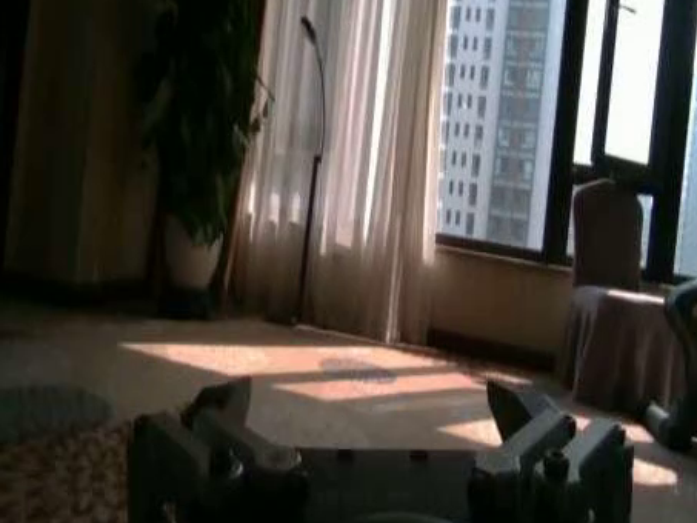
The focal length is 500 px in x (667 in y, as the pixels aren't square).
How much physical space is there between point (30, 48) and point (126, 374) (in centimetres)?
173.0

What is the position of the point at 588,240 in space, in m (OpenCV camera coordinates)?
(1.363, -0.090, 2.841)

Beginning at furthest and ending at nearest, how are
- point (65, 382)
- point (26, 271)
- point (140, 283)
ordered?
1. point (140, 283)
2. point (26, 271)
3. point (65, 382)

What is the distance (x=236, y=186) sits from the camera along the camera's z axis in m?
3.221

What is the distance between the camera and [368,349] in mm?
2796

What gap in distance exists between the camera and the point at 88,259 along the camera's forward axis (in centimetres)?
266.1

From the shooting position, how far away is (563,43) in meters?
3.097

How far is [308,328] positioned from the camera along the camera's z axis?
3090 mm

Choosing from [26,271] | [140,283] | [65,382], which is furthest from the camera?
[140,283]

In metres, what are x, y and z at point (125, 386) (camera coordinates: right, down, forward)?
(-0.743, 0.312, 1.669)

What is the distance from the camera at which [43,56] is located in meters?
2.618

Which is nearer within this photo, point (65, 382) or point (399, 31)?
point (65, 382)

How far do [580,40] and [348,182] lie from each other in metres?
1.594

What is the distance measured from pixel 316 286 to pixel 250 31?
4.094 ft

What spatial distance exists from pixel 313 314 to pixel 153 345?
4.056ft

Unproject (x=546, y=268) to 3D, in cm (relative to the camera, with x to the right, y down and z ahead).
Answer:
(118.3, 3.0, 299.2)

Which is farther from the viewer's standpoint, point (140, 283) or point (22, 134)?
point (140, 283)

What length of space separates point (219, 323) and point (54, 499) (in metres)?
1.772

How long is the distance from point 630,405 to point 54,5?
3290 mm

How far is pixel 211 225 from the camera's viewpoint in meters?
2.701

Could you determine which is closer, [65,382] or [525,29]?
[65,382]

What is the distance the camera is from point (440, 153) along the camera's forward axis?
3221mm

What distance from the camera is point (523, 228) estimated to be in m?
3.162
